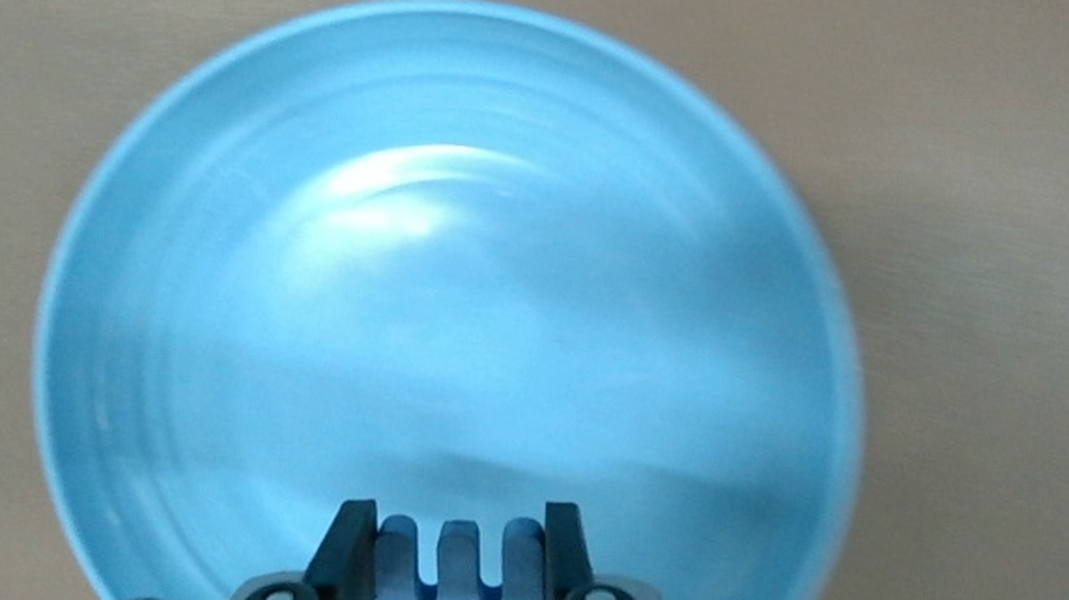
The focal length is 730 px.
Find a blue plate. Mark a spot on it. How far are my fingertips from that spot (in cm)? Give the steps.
Where the fingertips would meet: at (457, 569), depth: about 16.4 cm
Blue plate: at (436, 258), depth: about 18.7 cm
Ahead = object depth - fingertip depth = 18.7 - 16.4 = 2.3 cm
Right of the fingertips: about -0.7 cm
Down from the fingertips: about -7.2 cm
Distance = sqrt(ahead^2 + right^2 + down^2) = sqrt(2.3^2 + (-0.7)^2 + (-7.2)^2) = 7.6 cm
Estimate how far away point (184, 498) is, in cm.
19.9
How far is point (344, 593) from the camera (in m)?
0.129
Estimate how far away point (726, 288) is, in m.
0.176
